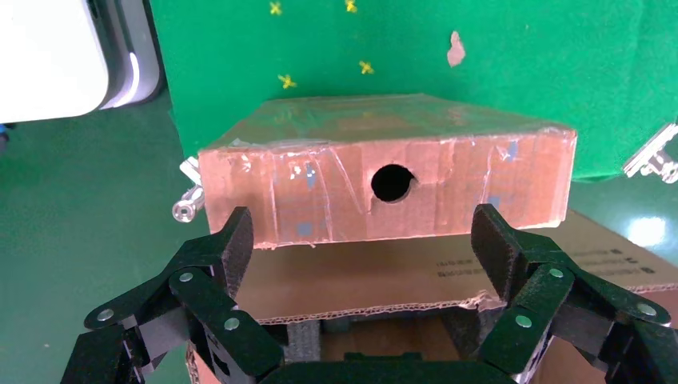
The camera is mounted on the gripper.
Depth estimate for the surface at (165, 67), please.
34.6 centimeters

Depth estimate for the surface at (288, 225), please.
15.7 centimeters

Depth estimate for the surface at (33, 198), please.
40.5 centimeters

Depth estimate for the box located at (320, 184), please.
15.2 centimeters

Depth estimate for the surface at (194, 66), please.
34.7 centimeters

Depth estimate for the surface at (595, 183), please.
39.9 centimeters

